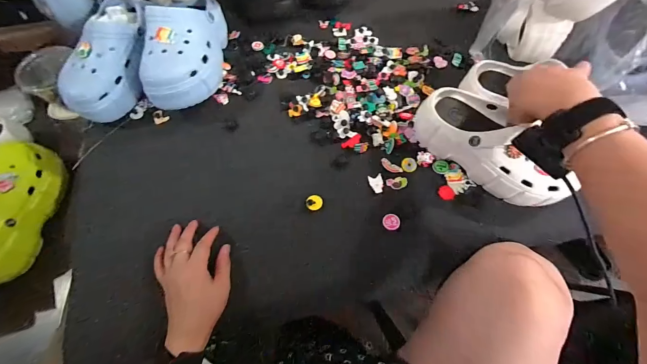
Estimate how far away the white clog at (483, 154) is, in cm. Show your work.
Edges: (424, 100), (567, 197)
Actual span: about 25.7 cm
Span in pixels = sqrt((567 - 424)^2 + (197 - 100)^2) = 173 px
Focal length: about 290 px
Depth = focal length * actual span / span in pixels = 290 * 25.7 / 173 = 43.1 cm
